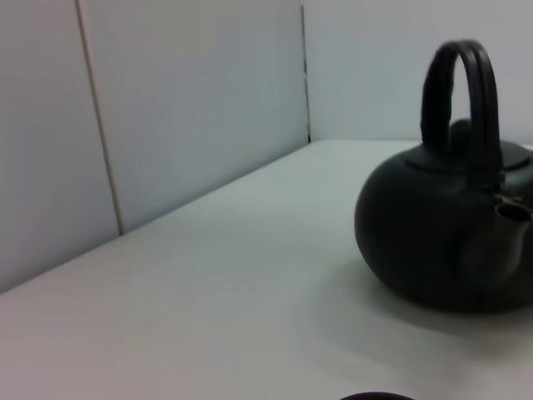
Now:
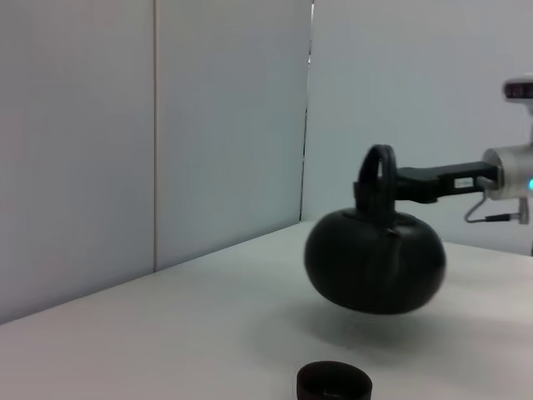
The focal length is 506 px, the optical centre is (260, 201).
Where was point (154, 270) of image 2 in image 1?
[121, 232]
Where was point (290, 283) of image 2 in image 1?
[302, 230]
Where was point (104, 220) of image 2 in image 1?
[28, 175]
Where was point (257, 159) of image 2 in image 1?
[244, 68]
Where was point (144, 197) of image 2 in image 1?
[85, 135]
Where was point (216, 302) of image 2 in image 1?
[199, 271]
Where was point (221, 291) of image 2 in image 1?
[208, 253]
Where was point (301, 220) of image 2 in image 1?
[310, 141]
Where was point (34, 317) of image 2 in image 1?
out of view
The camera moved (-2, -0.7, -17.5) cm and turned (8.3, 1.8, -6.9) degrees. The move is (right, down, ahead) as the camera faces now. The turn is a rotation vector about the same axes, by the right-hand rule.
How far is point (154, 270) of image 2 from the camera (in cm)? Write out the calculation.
Same point in image 1: (121, 232)
Lens distortion: small
Corrected for the turn = (121, 232) rotated by (-8.3, -1.8, 6.9) degrees = (94, 289)
Shift in x = 94 - 154 = -60 px
Pixels from centre = 94 - 260 = -166 px
Depth = (focal length * move right - pixels from centre * move ahead) / shift = (506 * (-2) - (-166) * (-17.5)) / (-60) = (-1012 - 2905) / (-60) = -3917 / (-60) = 65.3 cm
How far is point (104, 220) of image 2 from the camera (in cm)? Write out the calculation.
Same point in image 1: (28, 175)
Lens distortion: small
Corrected for the turn = (28, 175) rotated by (-8.3, -1.8, 6.9) degrees = (9, 219)
Shift in x = 9 - 104 = -95 px
Pixels from centre = 9 - 260 = -251 px
Depth = (focal length * move right - pixels from centre * move ahead) / shift = (506 * (-2) - (-251) * (-17.5)) / (-95) = (-1012 - 4392.5) / (-95) = -5404.5 / (-95) = 56.9 cm
